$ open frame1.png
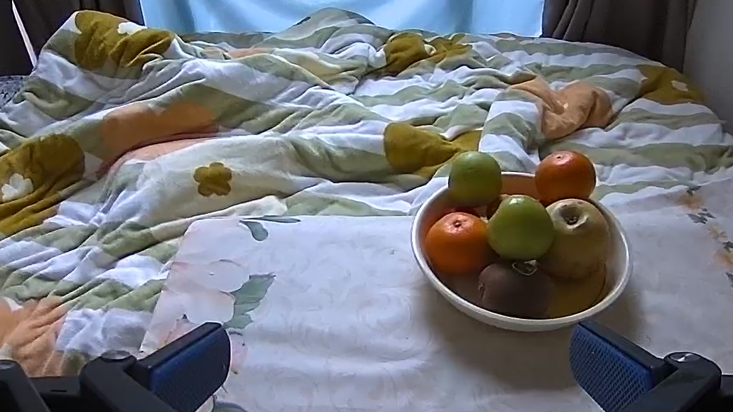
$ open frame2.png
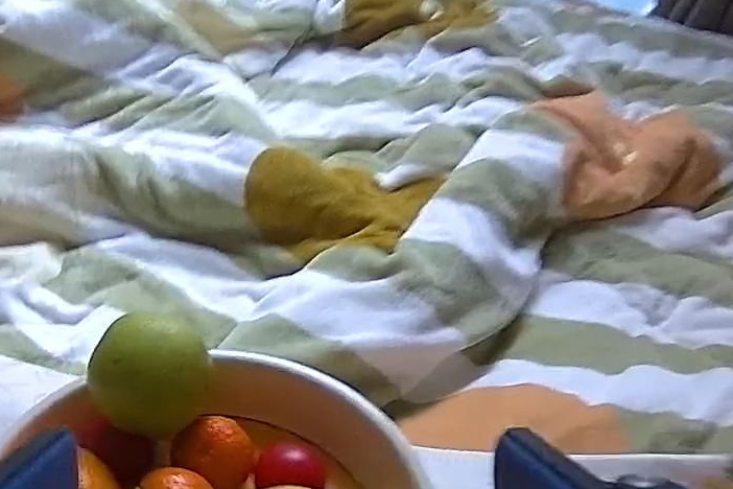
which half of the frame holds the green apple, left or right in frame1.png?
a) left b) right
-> b
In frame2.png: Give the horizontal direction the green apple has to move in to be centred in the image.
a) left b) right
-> b
